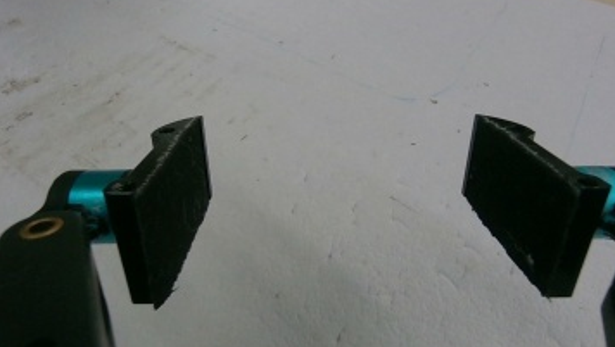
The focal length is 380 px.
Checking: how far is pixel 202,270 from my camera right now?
~158 mm
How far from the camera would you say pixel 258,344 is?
~142 mm
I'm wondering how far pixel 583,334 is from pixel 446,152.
~96 mm
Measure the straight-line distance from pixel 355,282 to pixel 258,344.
~45 mm
